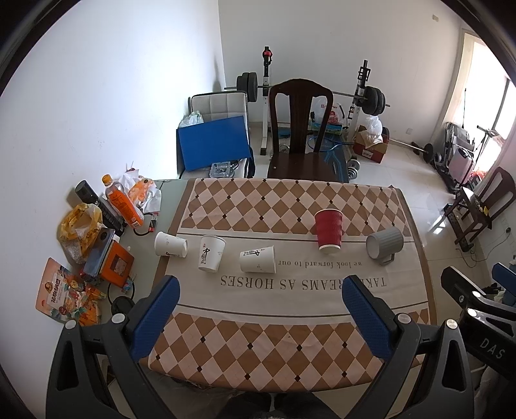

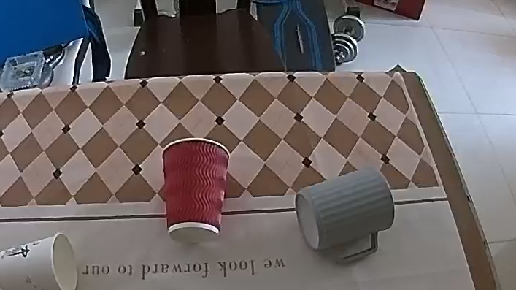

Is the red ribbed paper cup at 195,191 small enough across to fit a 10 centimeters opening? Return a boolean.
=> True
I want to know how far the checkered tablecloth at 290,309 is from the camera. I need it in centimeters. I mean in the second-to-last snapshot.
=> 46.9
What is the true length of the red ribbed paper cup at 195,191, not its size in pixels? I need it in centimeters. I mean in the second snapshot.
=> 12.5
